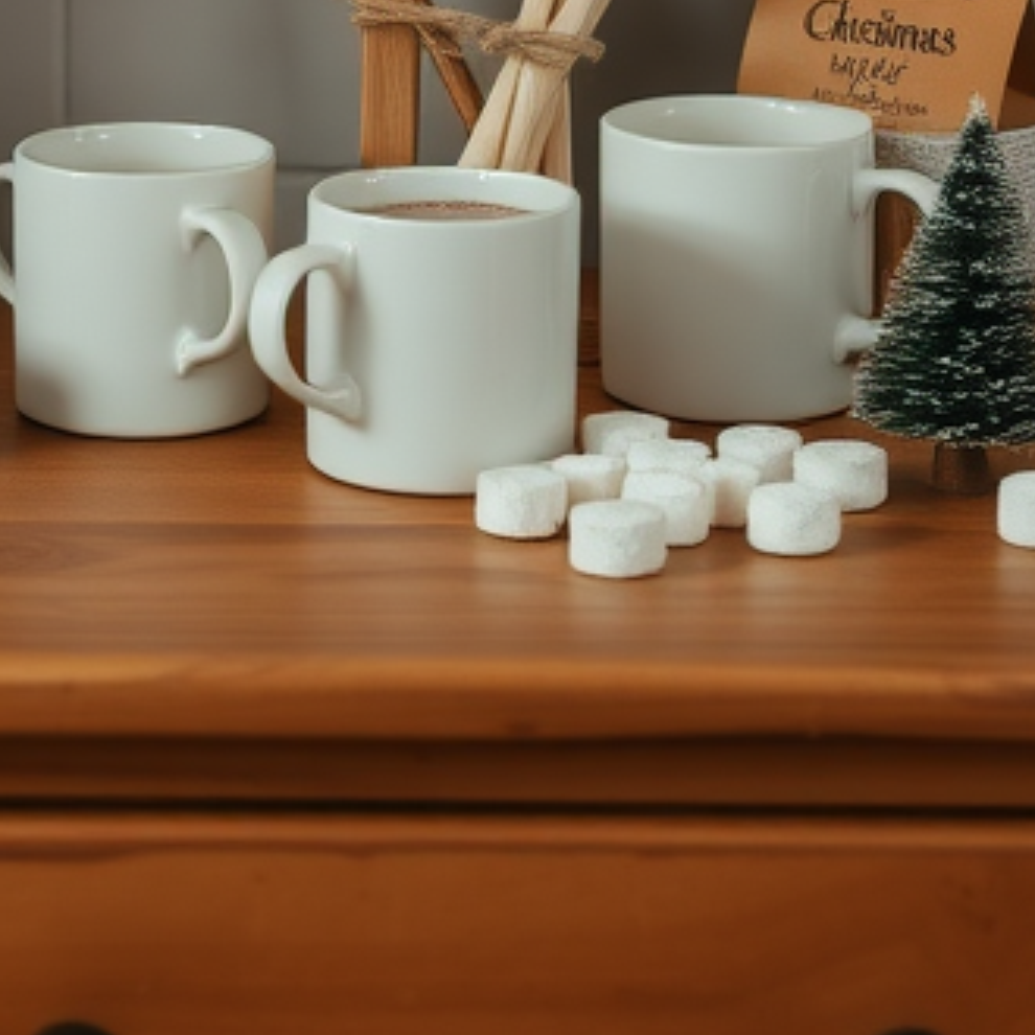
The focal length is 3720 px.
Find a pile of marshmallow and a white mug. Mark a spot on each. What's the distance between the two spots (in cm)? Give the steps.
Pile of marshmallow: pixel (732, 487), depth: about 107.3 cm
White mug: pixel (428, 324), depth: about 108.8 cm
Gap in the image plane: about 9.8 cm
Depth gap = 108.8 - 107.3 = 1.5 cm
Straight-line distance = sqrt(gap in the image plane^2 + depth gap^2) = sqrt(9.8^2 + 1.5^2) = 9.9 cm
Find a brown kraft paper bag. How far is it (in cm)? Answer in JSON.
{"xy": [901, 10], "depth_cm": 126.1}
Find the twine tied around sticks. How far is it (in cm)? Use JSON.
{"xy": [475, 29], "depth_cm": 122.5}
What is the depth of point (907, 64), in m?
1.253
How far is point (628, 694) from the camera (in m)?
0.973
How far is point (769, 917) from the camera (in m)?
0.988
